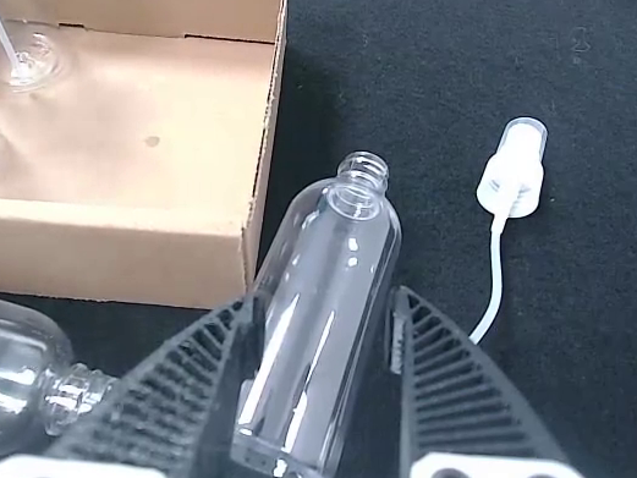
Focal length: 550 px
In camera coordinates, the upright uncapped bottle near (342,230) has a depth of 18 cm.
Depth comparison of point (548,32) and point (574,335): the farther is point (548,32).
The cardboard box near (103,251) lies at roughly 16 cm from the camera.
Seen from the camera, point (550,416) lies at a depth of 19 cm.
Straight-line distance, the upright uncapped bottle near (342,230) to the cardboard box near (103,251): 7 cm.
